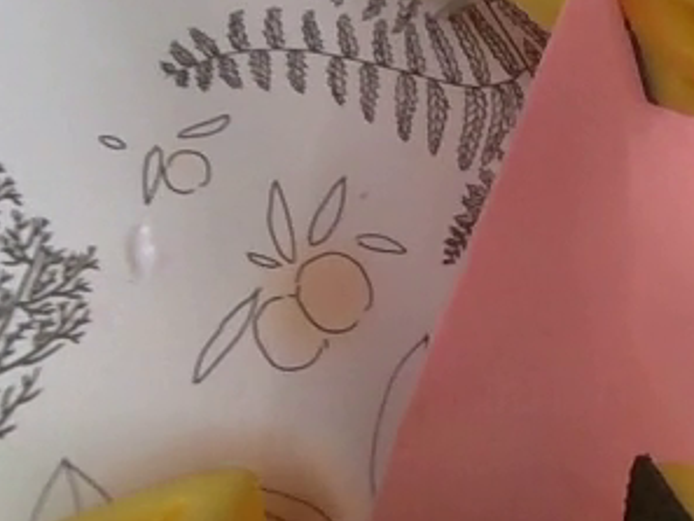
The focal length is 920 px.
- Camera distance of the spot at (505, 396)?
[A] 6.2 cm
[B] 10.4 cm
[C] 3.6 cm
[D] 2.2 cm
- [B]
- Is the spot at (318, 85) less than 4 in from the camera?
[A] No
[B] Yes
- [A]
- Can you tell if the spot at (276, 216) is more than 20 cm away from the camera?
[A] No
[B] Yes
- [A]
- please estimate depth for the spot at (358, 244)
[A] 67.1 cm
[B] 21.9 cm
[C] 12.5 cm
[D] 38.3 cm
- [C]
